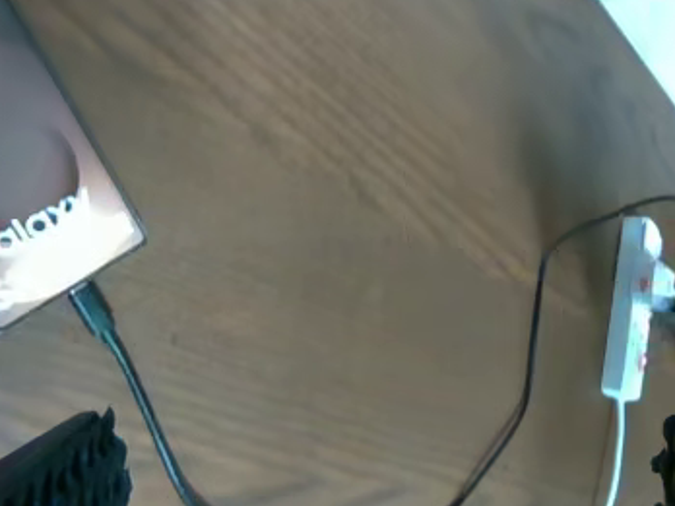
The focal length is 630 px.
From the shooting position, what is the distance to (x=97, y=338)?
12.44 inches

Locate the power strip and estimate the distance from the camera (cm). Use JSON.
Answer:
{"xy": [629, 315], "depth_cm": 66.8}

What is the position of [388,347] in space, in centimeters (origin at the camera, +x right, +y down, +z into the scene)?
(3.7, 6.7, 44.9)

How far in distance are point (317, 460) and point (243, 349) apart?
9.3 centimetres

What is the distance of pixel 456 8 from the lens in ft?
1.643

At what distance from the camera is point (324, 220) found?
40.8 cm

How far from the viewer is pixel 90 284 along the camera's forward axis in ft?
1.024

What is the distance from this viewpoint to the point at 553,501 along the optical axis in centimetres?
60.1

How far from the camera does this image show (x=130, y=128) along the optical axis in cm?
32.5

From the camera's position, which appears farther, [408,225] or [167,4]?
[408,225]

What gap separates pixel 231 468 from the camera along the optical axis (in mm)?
365

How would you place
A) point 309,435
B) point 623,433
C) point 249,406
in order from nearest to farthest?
point 249,406 < point 309,435 < point 623,433

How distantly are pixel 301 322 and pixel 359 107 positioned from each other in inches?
5.93

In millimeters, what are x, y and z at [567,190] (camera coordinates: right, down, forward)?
(236, -63, 623)

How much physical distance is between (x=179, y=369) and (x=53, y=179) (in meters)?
0.114

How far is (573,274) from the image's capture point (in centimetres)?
63.1

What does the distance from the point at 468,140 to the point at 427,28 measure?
0.096 metres

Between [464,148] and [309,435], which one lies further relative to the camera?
[464,148]
